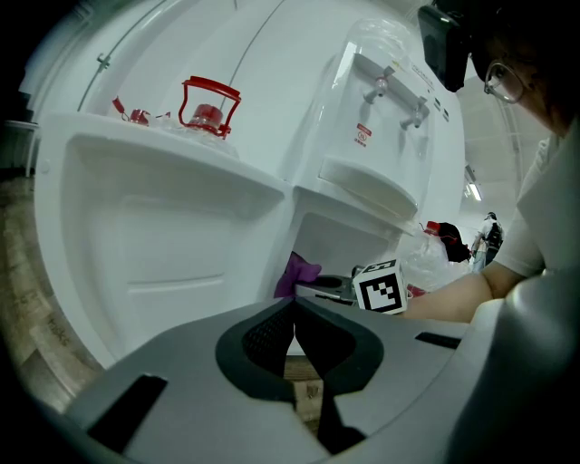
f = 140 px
(1) please estimate depth for the cloth near (x=296, y=275)
I need it in centimeters.
Solution: Approx. 27 cm.
(2) Identify whichever of point (x=409, y=234) and point (x=287, y=212) lies farther from the camera.
Solution: Point (x=409, y=234).
(3) Would you say point (x=370, y=333) or point (x=371, y=116) is farther from the camera?
Solution: Point (x=371, y=116).
(4) How far back from the lens is point (x=267, y=239)? I need it in centimeters.
Solution: Approx. 21 cm.
(5) For the log: distance between the cloth near (x=296, y=275) and point (x=370, y=333)? I need it in centimeters.
Solution: Approx. 22 cm.
